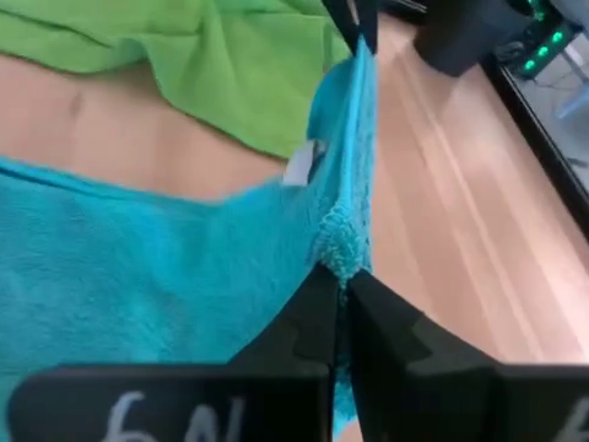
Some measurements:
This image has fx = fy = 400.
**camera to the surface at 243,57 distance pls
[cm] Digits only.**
33.7

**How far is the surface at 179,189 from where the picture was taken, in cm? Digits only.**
24.7

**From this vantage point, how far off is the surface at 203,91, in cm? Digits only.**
29.4

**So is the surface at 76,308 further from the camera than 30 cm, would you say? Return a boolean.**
False

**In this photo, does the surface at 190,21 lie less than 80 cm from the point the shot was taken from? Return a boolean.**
True

